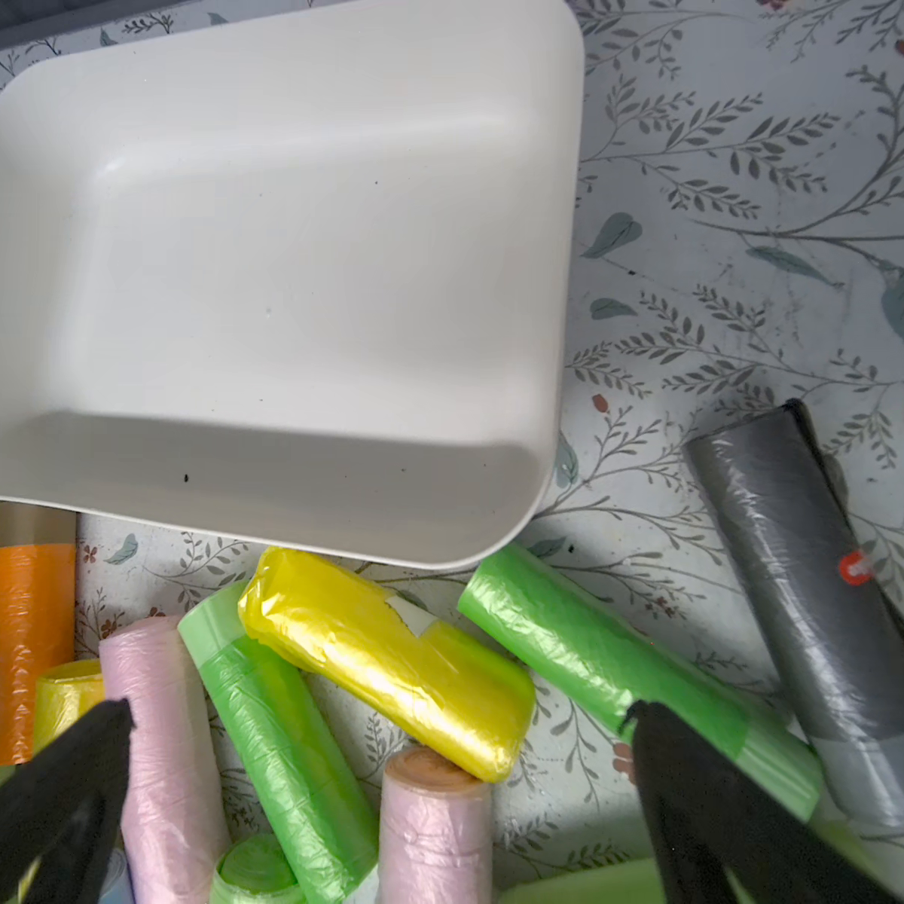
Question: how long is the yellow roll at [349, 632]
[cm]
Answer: 14.2

